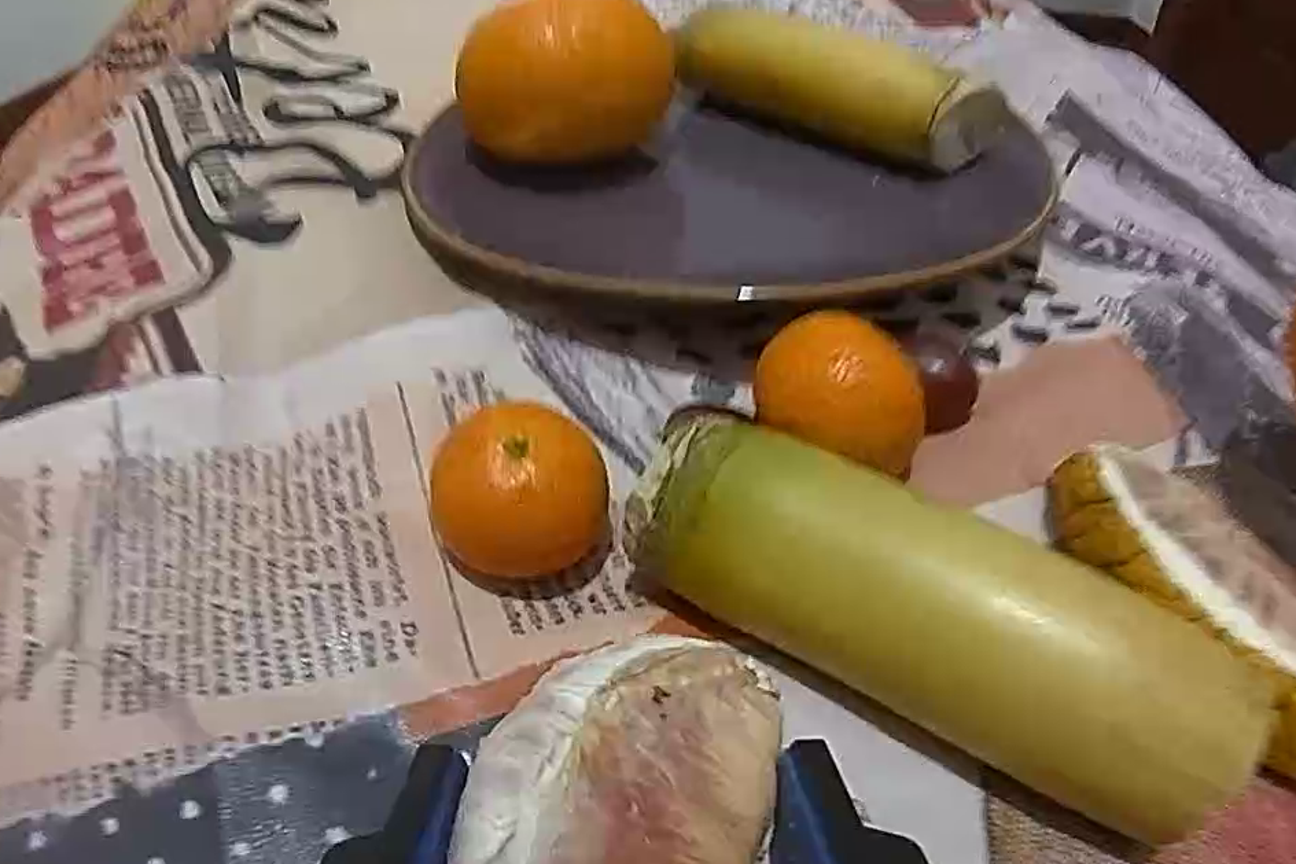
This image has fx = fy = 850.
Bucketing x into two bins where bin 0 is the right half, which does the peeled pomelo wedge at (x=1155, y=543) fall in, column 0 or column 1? Column 0.
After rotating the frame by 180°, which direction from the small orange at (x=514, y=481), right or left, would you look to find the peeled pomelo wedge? Left.
